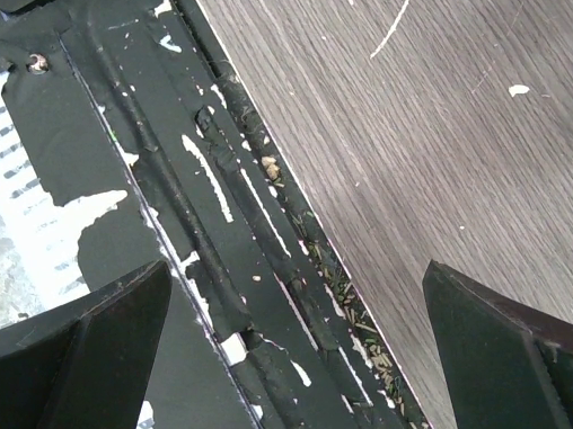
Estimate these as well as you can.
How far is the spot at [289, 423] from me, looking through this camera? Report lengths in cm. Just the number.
20.2
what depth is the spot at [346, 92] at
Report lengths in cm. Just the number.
21.8
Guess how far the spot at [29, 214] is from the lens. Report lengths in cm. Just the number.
22.5
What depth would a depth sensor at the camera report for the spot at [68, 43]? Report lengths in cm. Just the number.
23.3
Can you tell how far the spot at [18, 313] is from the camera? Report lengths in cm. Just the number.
21.9
